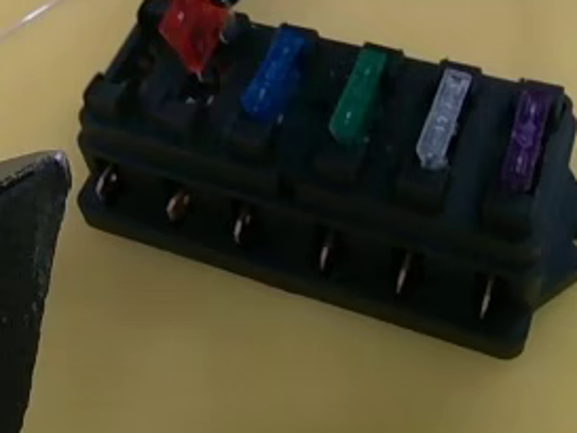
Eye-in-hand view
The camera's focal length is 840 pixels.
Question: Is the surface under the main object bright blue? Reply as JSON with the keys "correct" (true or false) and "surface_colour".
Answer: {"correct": false, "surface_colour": "yellowish"}

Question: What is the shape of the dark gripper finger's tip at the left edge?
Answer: Tapered, with a pointed end

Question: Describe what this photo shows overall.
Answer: A black fuse box lies at an angle on a plain yellowish surface, with a row of colourful blade fuses along its top and metal terminals along its near side. The fuse at the left end looks tilted compared with the others. A dark, pointed gripper finger comes in from the left edge.

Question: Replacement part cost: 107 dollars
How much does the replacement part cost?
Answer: The replacement part costs 107 dollars.

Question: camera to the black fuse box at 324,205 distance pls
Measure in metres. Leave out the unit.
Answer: 0.160

